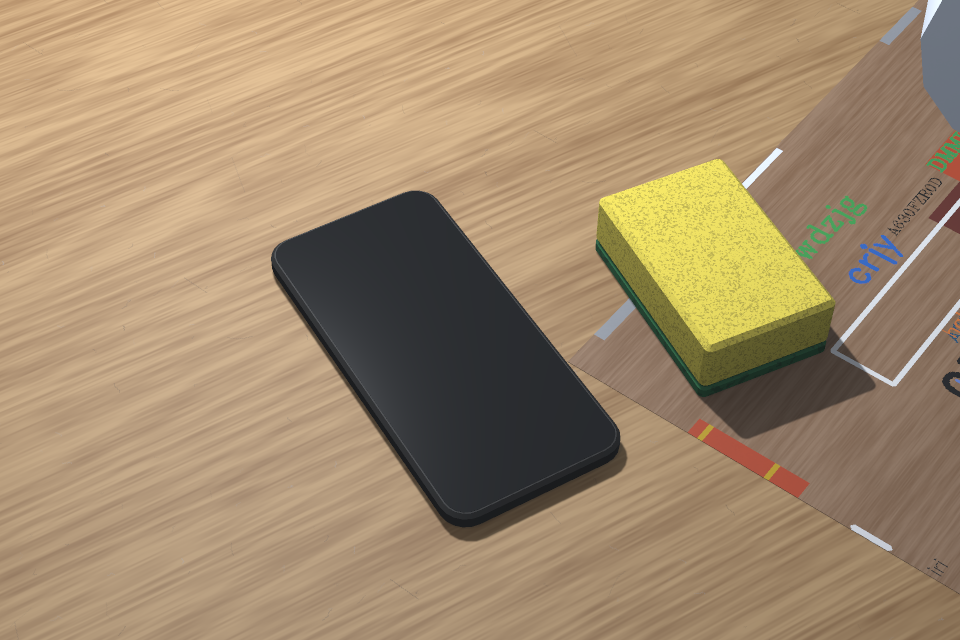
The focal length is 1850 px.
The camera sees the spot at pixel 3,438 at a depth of 69.2 centimeters.
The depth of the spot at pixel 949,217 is 77.2 centimeters.
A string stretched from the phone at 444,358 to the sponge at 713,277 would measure 10.8 centimeters.
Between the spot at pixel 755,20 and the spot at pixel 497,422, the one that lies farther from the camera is the spot at pixel 755,20.
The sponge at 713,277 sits 70.8 centimeters from the camera.
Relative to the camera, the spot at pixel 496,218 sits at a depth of 76.9 centimeters.
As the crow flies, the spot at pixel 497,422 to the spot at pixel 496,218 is 11.4 centimeters.
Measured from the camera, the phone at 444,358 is 70.9 centimeters away.
